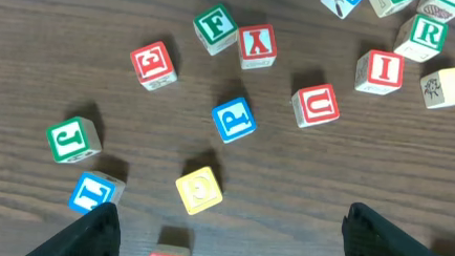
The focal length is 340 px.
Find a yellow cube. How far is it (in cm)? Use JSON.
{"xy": [197, 185], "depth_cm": 27.5}
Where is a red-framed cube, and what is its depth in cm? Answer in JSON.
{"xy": [150, 59], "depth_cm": 29.2}
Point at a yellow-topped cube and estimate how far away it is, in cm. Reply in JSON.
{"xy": [449, 85], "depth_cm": 29.2}
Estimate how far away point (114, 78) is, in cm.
32.0
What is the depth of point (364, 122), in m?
0.316
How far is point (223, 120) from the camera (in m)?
0.284
